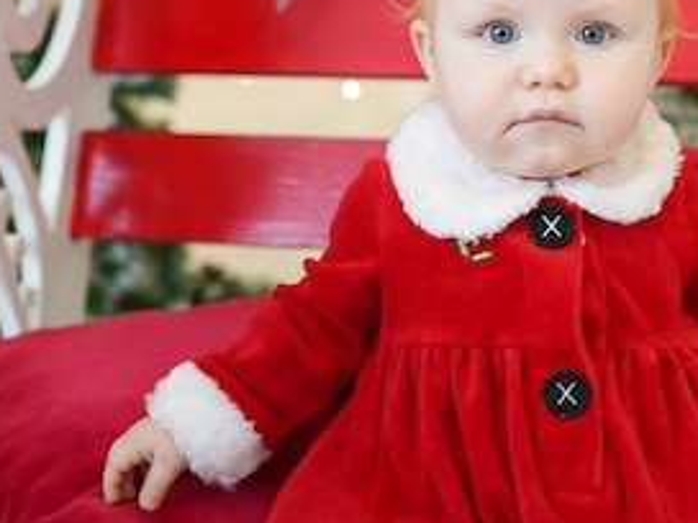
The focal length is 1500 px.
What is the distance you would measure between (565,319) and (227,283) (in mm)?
917

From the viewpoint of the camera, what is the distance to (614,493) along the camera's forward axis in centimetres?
105

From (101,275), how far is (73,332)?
50 cm

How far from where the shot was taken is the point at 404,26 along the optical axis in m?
1.59

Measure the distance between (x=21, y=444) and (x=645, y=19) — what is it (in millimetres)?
631

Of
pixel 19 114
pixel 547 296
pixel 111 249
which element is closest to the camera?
pixel 547 296

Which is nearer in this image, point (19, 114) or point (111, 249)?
point (19, 114)

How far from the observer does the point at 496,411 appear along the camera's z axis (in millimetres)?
1098

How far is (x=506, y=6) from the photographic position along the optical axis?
105cm

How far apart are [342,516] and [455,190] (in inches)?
10.1

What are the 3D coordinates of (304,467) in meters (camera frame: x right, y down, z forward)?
(-0.03, 0.16, 1.17)

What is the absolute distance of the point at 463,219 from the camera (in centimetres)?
110

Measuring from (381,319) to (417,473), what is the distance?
5.3 inches

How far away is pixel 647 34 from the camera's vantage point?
1066mm

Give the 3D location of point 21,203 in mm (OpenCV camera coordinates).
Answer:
(-334, -61, 1589)

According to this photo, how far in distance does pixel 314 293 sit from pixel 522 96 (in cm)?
25

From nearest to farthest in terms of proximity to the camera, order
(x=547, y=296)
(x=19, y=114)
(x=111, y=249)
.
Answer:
(x=547, y=296) < (x=19, y=114) < (x=111, y=249)

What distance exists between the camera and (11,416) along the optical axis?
4.41ft

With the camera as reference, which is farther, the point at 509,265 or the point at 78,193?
the point at 78,193

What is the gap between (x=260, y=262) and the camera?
1962mm

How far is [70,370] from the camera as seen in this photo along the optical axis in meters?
1.35

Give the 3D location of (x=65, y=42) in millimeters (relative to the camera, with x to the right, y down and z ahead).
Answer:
(-305, -238, 1653)

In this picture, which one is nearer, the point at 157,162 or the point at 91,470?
the point at 91,470
